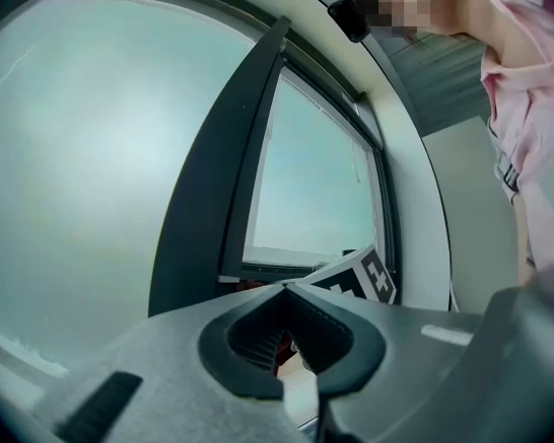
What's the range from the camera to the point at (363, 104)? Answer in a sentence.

I'd say 1.031 metres.

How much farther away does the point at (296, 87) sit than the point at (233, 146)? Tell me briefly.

About 0.309 metres further away.

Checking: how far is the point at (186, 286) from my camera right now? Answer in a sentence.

I'd say 0.161 metres.

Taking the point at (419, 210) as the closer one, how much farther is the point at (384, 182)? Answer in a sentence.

My estimate is 0.131 metres.

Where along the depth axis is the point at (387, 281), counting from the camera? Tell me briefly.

Roughly 0.131 metres from the viewpoint.

